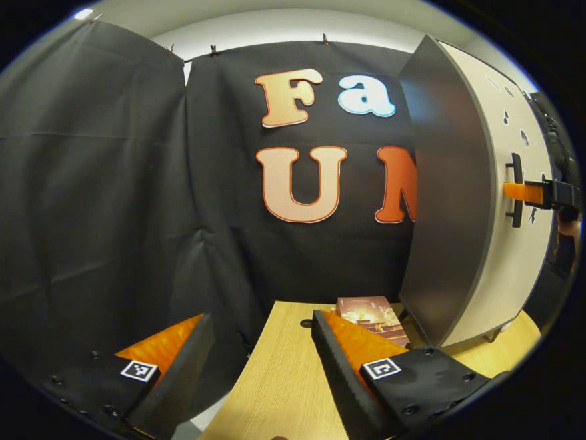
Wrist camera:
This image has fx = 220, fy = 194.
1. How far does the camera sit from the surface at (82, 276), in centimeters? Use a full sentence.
The z-distance from the camera to the surface at (82, 276) is 31.6 centimeters.
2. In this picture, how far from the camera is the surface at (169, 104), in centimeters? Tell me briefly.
The surface at (169, 104) sits 62.7 centimeters from the camera.
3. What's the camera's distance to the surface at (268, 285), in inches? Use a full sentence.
Looking through the camera, the surface at (268, 285) is about 36.8 inches away.
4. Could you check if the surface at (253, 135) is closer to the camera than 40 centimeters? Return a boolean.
false
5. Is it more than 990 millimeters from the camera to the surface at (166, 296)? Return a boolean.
false
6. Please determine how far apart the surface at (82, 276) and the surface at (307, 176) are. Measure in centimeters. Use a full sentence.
In the real scene, the surface at (82, 276) and the surface at (307, 176) are separated by 84.3 centimeters, point to point.
